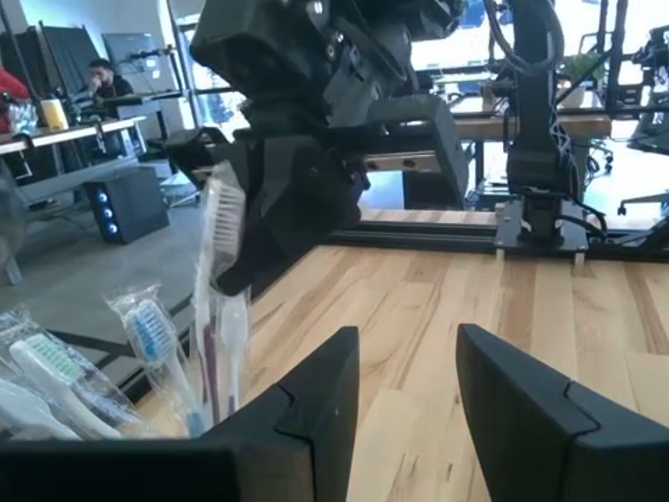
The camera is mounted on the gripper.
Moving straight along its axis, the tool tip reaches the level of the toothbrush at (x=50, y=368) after 8.2 cm.
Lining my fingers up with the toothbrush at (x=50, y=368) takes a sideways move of 16.1 cm left.
